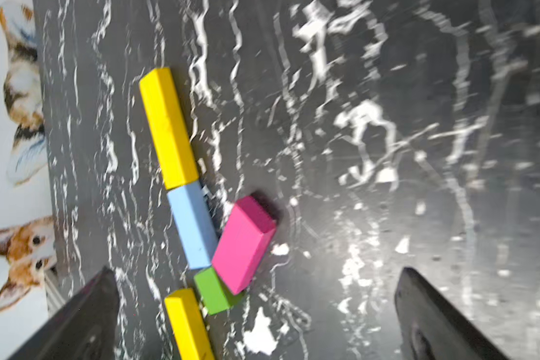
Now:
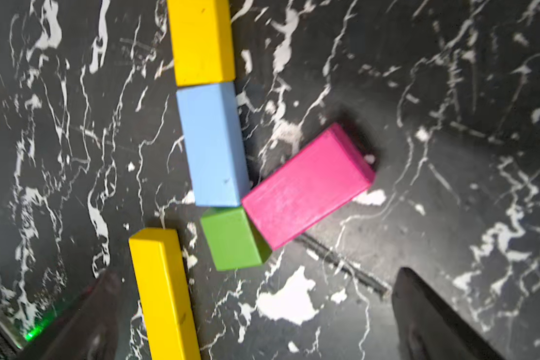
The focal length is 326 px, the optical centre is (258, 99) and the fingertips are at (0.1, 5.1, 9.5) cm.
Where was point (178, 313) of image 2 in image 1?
[199, 352]
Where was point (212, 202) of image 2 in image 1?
[197, 265]
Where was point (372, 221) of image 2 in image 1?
[286, 267]
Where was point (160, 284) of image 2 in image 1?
[184, 329]
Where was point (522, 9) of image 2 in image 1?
[314, 114]
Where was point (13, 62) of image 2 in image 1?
[98, 182]
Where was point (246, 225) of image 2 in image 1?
[216, 278]
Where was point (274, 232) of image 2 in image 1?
[230, 281]
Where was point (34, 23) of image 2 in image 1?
[104, 157]
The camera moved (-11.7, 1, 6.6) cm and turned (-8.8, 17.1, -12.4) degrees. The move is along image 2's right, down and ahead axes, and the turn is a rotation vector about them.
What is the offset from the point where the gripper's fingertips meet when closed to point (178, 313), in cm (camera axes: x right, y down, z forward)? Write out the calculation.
Same point in image 1: (199, 352)
Lens distortion: small
Corrected for the turn = (199, 352) rotated by (8.8, -17.1, 12.4) degrees = (50, 276)
Parallax in x = 50 - 178 = -128 px
Pixels from centre = 50 - 258 = -208 px
Depth = (focal length × move right - pixels from centre × move ahead) / parallax = (326 × (-11.7) - (-208) × 6.6) / (-128) = (-3814.2 - (-1372.8)) / (-128) = -2441.4 / (-128) = 19.1 cm
Right of the camera ≈ -4.7 cm
Down from the camera ≈ 11.7 cm
Offset = (right, down, depth) - fingertips = (-4.7, 11.7, 19.1) - (0.1, 5.1, 9.5) = (-4.8, 6.6, 9.6) cm
Would the fingertips close on that exact spot? no
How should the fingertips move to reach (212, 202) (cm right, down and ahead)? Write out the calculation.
Same point in image 1: (197, 265)
Lens distortion: small
Corrected for the turn = (197, 265) rotated by (8.8, -17.1, 12.4) degrees = (63, 194)
Parallax in x = 63 - 212 = -149 px
Pixels from centre = 63 - 258 = -195 px
Depth = (focal length × move right - pixels from centre × move ahead) / parallax = (326 × (-11.7) - (-195) × 6.6) / (-149) = (-3814.2 - (-1287)) / (-149) = -2527.2 / (-149) = 17.0 cm
Right of the camera ≈ -2.4 cm
Down from the camera ≈ 5.0 cm
Offset = (right, down, depth) - fingertips = (-2.4, 5.0, 17.0) - (0.1, 5.1, 9.5) = (-2.5, -0.1, 7.5) cm
Would the fingertips close on that exact spot? no
